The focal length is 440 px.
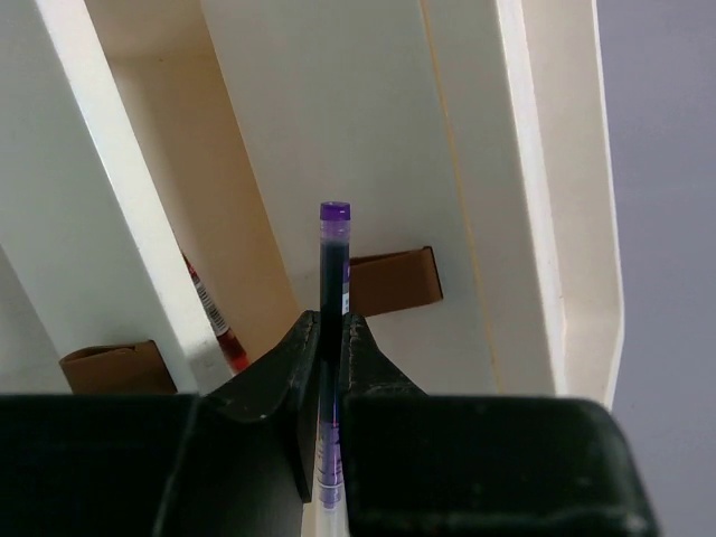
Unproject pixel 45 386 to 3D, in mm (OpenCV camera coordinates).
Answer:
(-163, 61, 233)

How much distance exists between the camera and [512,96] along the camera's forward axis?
12.1cm

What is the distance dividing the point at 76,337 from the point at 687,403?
0.593 metres

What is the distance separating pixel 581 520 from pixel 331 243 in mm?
100

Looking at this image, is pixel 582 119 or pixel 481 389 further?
pixel 582 119

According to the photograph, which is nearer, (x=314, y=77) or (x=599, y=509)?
(x=599, y=509)

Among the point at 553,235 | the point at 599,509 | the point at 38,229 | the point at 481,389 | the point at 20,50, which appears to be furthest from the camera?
the point at 553,235

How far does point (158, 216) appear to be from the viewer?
0.433ft

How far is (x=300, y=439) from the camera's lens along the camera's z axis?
9.2 cm

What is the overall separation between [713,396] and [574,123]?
396mm

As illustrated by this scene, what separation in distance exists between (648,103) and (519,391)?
18.24 inches

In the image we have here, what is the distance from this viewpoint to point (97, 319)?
14.7 centimetres

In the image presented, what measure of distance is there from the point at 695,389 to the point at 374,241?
516 millimetres

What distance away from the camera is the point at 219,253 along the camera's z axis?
225mm

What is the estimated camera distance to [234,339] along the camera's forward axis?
231 mm

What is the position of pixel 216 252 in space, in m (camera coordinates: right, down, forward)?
(-0.068, -0.010, 0.224)

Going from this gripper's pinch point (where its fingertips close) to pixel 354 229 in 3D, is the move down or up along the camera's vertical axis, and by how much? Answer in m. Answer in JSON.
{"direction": "up", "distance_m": 0.032}

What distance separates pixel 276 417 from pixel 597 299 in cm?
30.6

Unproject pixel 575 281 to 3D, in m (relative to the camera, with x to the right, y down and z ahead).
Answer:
(0.163, 0.006, 0.315)

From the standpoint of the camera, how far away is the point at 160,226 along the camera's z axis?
13.3 cm

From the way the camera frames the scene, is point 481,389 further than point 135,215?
Yes

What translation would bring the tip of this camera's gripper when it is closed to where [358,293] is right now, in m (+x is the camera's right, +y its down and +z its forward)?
(0.009, -0.009, 0.009)

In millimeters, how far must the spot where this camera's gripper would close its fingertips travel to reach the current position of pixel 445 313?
42

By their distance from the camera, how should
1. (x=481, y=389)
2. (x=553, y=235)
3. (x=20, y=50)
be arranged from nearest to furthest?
1. (x=20, y=50)
2. (x=481, y=389)
3. (x=553, y=235)

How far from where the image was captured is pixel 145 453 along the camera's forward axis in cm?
3.4

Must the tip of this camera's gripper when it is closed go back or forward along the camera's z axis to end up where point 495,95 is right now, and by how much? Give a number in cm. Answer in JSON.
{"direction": "back", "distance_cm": 2.8}

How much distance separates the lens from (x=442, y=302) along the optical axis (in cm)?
15.8
